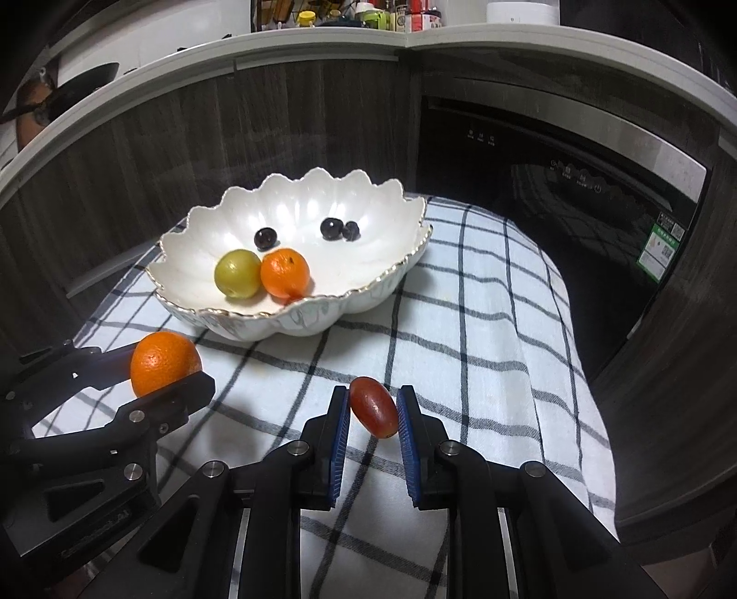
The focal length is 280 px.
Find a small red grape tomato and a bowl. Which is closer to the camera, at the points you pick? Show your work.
Small red grape tomato: pixel (373, 406), depth ≈ 11.5 cm
Bowl: pixel (392, 272), depth ≈ 18.5 cm
Comparison: 11.5 < 18.5
Answer: small red grape tomato
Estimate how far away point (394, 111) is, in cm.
55.1
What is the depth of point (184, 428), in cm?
16.8
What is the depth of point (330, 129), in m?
0.53
